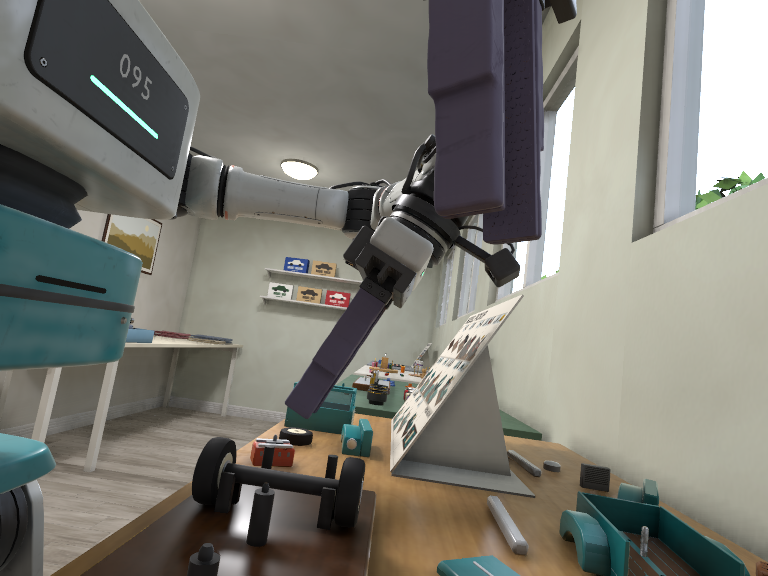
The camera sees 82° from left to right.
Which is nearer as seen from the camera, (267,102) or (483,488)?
(483,488)

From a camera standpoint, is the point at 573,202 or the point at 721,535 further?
the point at 573,202

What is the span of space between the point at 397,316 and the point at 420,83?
121.10 inches

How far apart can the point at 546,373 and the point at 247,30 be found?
2097mm

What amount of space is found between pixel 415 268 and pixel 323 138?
3104mm

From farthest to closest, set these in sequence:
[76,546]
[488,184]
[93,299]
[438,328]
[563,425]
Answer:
[438,328]
[76,546]
[563,425]
[93,299]
[488,184]

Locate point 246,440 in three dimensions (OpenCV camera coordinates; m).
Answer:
(-1.245, 1.381, 3.985)

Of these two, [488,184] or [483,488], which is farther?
[483,488]

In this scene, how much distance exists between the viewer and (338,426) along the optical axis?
2.611 ft

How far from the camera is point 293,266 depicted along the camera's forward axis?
5069mm

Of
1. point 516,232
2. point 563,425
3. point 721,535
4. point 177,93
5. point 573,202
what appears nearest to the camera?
point 516,232

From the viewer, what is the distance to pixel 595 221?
41.97 inches

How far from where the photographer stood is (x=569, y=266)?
1.193m

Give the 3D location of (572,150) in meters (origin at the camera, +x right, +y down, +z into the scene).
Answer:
(0.554, -0.404, 1.293)

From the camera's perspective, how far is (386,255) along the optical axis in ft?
1.140

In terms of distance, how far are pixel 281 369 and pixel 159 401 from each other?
136.6 cm

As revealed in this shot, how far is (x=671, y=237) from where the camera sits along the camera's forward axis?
0.751 m

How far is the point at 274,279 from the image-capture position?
17.038 feet

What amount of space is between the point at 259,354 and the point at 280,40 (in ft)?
11.887

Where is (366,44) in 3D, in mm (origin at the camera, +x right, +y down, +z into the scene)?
(-85, -1186, 2144)

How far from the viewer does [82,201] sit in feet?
1.611

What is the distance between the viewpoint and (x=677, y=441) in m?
0.666

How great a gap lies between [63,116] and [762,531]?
0.802 metres
